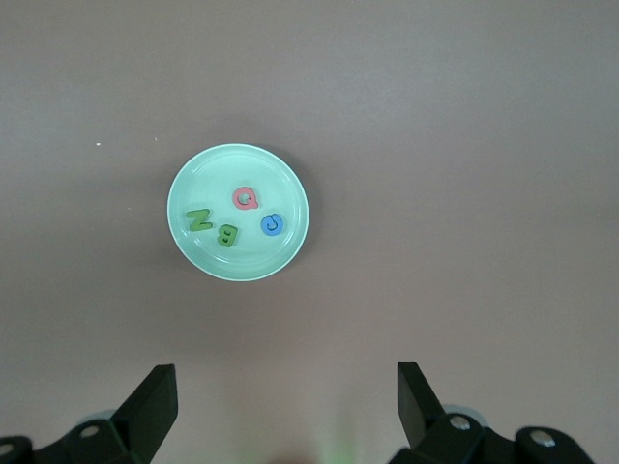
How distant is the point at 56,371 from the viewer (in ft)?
2.034

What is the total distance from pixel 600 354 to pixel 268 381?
1.832 ft

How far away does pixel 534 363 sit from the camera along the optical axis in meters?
0.625

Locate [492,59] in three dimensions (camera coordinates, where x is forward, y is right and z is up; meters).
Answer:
(0.496, 0.242, 0.233)

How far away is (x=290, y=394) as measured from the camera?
636mm

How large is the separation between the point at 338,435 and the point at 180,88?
2.031 feet

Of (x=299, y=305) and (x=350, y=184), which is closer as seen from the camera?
(x=350, y=184)

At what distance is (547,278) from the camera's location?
1.912 ft

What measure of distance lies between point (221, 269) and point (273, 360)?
0.182m

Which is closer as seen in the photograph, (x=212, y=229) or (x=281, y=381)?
(x=212, y=229)

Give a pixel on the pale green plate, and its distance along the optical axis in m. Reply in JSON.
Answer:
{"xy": [194, 174], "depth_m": 0.526}

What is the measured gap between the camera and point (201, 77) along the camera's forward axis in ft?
1.639

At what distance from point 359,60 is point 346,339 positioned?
1.375 ft

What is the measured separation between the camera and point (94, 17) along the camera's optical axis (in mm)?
478

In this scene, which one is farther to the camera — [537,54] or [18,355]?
[18,355]

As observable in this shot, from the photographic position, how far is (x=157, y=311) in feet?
1.941

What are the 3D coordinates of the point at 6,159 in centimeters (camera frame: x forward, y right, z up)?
(52.5, -43.3, 10.4)

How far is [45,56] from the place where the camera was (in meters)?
0.490
